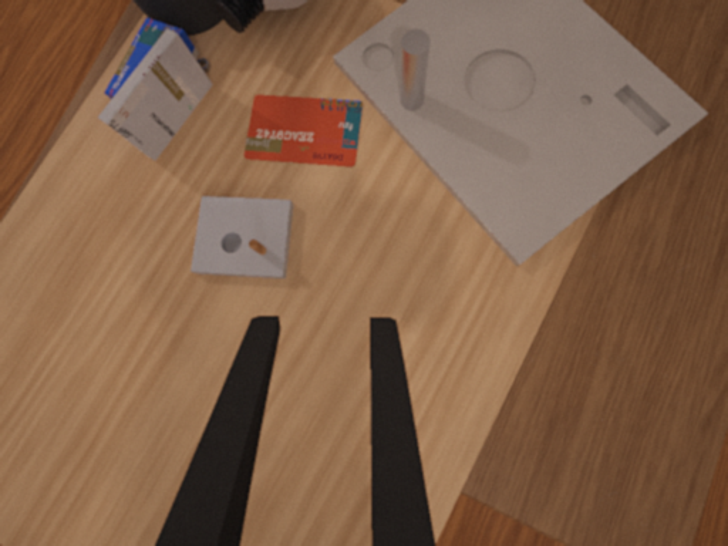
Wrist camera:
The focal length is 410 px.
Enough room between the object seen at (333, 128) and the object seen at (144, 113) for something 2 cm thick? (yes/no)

yes

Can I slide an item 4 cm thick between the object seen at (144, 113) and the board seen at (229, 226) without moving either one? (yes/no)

yes

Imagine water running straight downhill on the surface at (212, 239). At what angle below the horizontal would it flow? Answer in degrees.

0°

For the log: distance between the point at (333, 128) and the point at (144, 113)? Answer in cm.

13 cm

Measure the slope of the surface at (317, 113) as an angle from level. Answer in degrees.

0°

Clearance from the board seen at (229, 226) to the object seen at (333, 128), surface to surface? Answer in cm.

3 cm

